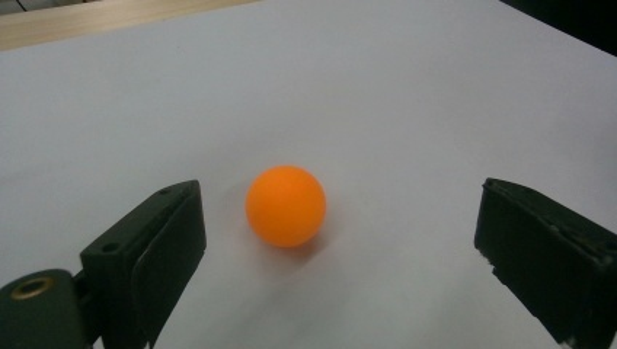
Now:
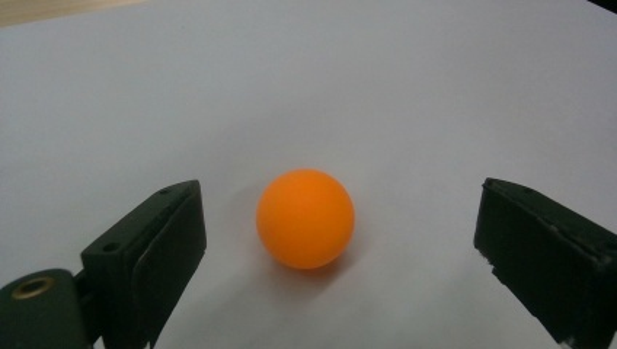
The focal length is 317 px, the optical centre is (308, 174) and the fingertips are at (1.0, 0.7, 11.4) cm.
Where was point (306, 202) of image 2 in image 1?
[286, 193]
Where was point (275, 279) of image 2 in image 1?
[261, 258]
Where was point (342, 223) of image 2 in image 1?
[317, 211]
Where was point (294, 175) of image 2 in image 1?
[277, 171]
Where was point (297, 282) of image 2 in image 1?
[279, 258]
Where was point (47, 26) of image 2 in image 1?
[49, 49]
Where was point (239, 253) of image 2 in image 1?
[231, 239]
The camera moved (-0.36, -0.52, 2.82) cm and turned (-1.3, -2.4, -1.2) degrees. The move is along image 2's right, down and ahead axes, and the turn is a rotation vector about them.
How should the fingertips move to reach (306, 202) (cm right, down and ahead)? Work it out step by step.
Match in image 1: (286, 193)
Lens distortion: small
With the camera's turn undone = (286, 193) rotated by (1.3, 2.4, 1.2) degrees = (299, 185)
Shift in y = 185 - 202 = -17 px
Pixels from centre = 185 - 174 = 11 px
Depth = (focal length · move down - pixels from centre · move ahead) / shift = (317 · (-0.52) - 11 · 2.82) / (-17) = (-164.84 - 31.02) / (-17) = -195.86 / (-17) = 11.5 cm
Right of the camera = (x - centre x) · depth / focal length = (306 - 308) · 11.5 / 317 = -0.1 cm
Down from the camera = (y - centre y) · depth / focal length = (202 - 174) · 11.5 / 317 = 1.0 cm
From the fingertips = (right, down, depth) - fingertips = (-0.1, 1.0, 11.5) - (1.0, 0.7, 11.4) = (-1.1, 0.3, 0.1) cm
Between the fingers? yes
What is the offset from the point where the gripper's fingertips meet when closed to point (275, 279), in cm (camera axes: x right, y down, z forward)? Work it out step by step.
Match in image 1: (261, 258)
Lens distortion: small
With the camera's turn undone = (261, 258) rotated by (1.3, 2.4, 1.2) degrees = (273, 249)
Shift in y = 249 - 279 = -30 px
Pixels from centre = 249 - 174 = 75 px
Depth = (focal length · move down - pixels from centre · move ahead) / shift = (317 · (-0.52) - 75 · 2.82) / (-30) = (-164.84 - 211.5) / (-30) = -376.34 / (-30) = 12.5 cm
Right of the camera = (x - centre x) · depth / focal length = (275 - 308) · 12.5 / 317 = -1.3 cm
Down from the camera = (y - centre y) · depth / focal length = (279 - 174) · 12.5 / 317 = 4.1 cm
From the fingertips = (right, down, depth) - fingertips = (-1.3, 4.1, 12.5) - (1.0, 0.7, 11.4) = (-2.3, 3.4, 1.1) cm
Between the fingers? no
